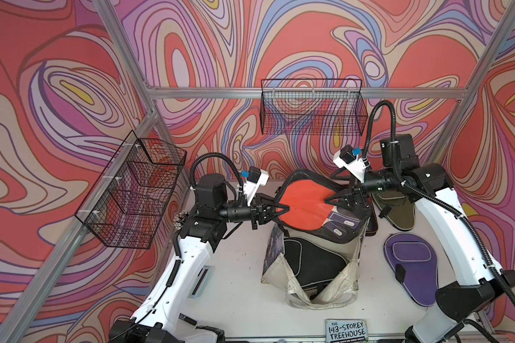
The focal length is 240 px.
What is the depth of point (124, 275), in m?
0.797
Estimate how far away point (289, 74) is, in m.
0.886
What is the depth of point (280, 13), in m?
0.750
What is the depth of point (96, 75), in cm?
69.6
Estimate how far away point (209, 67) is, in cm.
85.9
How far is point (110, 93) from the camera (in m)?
0.747
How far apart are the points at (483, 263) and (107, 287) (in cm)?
95.0
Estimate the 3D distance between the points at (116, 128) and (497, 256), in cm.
128.7
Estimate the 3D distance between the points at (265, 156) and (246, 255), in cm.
47.5
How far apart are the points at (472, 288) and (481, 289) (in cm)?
2.0
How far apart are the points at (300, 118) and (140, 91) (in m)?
0.596
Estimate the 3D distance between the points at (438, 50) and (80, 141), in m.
1.125
